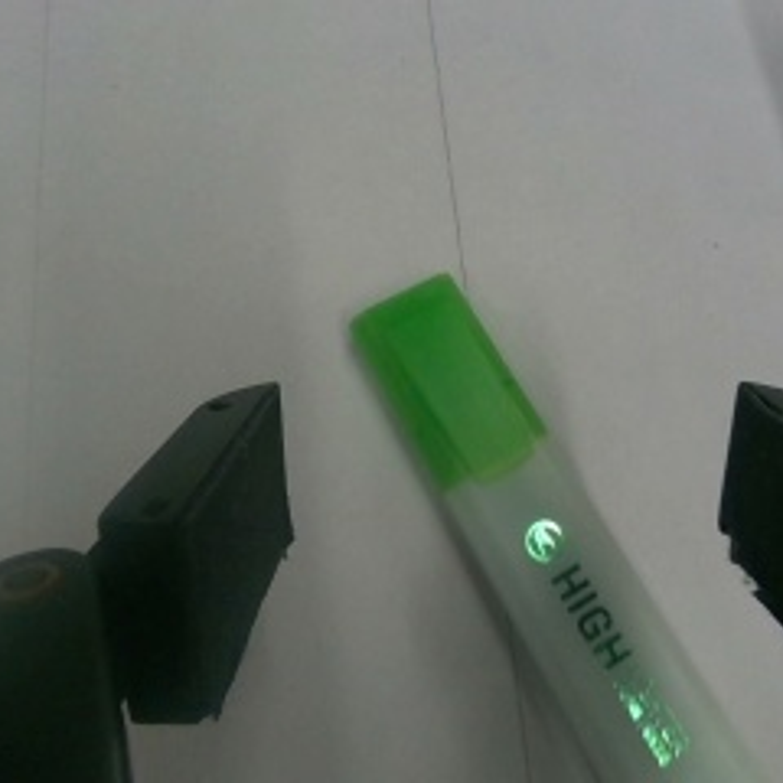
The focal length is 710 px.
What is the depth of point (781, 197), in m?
0.170
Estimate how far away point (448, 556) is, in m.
0.141
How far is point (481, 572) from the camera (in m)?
0.140
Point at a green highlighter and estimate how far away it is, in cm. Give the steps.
Location: (654, 725)
Opposite edges: (494, 587), (599, 522)
Size in pixels = sqrt((599 - 494)^2 + (587 - 522)^2) = 123 px
Actual size: about 2.3 cm
Depth = focal length * actual size / size in pixels = 710 * 2.3 / 123 = 13.3 cm
